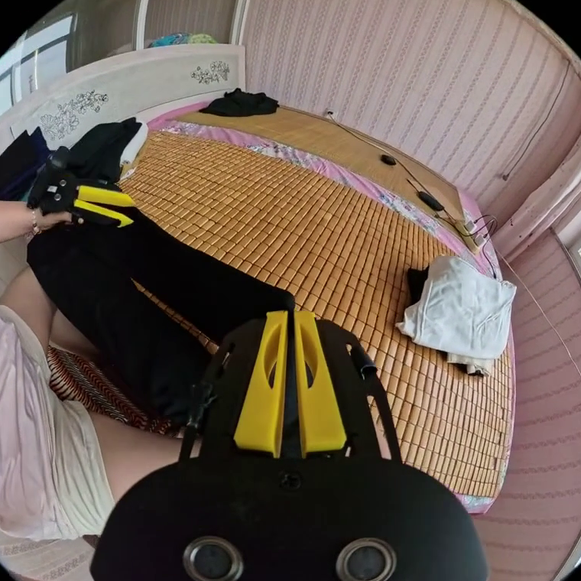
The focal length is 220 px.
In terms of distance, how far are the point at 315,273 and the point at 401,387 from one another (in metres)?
0.32

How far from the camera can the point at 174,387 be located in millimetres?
320

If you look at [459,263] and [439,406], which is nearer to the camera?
[439,406]

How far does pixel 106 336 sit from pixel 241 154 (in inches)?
32.34

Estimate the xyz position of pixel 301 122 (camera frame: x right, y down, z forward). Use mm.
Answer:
(72, -1127, 1212)

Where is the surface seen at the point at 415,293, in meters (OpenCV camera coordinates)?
(0.335, 0.001, 0.522)

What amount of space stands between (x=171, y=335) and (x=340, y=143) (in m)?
1.31

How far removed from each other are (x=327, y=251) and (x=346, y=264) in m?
0.06

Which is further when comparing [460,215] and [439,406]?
[460,215]

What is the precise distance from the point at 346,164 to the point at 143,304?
999 millimetres

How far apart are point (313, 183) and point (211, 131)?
69.5 centimetres

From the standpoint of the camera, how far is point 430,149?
49.35 inches

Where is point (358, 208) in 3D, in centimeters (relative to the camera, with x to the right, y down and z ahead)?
(23.9, -29.3, 71.6)

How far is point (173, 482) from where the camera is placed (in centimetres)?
3.6

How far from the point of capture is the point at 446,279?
446 millimetres

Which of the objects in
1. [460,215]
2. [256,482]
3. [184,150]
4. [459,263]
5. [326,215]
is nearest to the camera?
[256,482]

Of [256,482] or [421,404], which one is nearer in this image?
[256,482]

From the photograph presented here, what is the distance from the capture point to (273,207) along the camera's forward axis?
2.047ft

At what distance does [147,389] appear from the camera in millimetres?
315

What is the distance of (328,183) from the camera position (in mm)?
768

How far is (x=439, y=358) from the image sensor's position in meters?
0.45

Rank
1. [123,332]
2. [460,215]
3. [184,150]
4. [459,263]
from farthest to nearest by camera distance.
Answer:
[460,215] > [184,150] > [459,263] > [123,332]

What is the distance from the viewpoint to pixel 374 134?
4.540 ft
